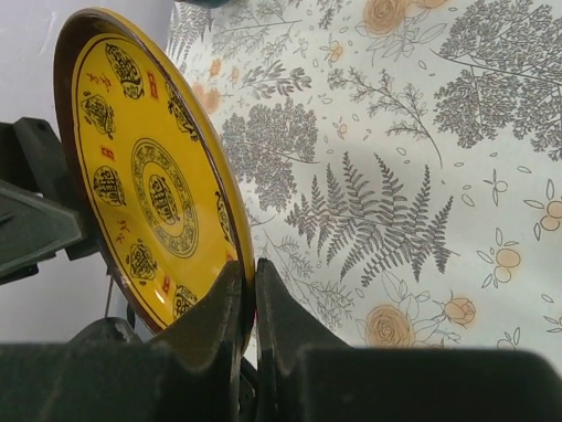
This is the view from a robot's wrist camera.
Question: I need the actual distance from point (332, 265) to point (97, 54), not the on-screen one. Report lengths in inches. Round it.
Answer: 10 in

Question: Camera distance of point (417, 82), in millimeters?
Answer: 304 mm

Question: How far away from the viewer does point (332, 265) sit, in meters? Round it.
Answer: 0.35 m

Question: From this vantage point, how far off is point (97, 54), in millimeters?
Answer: 169 mm

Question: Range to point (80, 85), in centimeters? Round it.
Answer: 19 cm

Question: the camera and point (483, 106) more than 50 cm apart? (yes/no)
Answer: No

